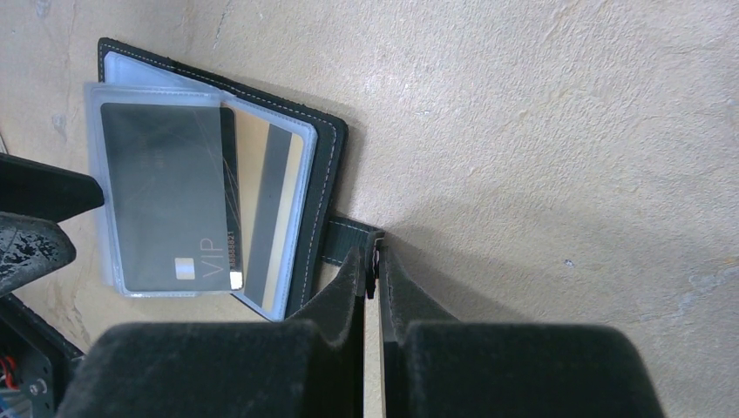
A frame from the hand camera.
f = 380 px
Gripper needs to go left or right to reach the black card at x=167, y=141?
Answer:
left
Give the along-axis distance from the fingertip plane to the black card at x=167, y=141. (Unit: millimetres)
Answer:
42 millimetres
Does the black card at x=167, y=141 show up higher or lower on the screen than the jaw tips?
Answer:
higher
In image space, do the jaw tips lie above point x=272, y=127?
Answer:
no
